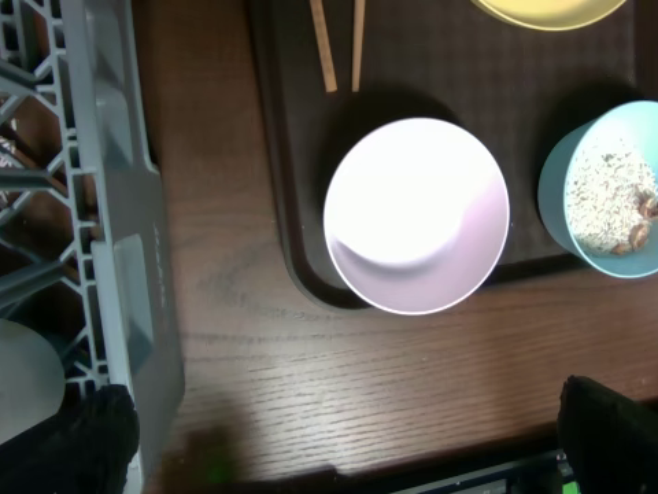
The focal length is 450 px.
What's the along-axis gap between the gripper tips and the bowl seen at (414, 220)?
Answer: 22.0 centimeters
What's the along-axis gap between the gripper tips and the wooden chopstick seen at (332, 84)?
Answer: 24.1 centimeters
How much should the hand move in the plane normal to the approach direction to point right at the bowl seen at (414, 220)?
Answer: Right: 5.3 centimeters and down: 4.9 centimeters
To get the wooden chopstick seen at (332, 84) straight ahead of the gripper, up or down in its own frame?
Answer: Up
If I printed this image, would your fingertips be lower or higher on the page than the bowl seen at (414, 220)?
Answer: Lower
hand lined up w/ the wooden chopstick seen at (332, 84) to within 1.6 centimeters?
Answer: No
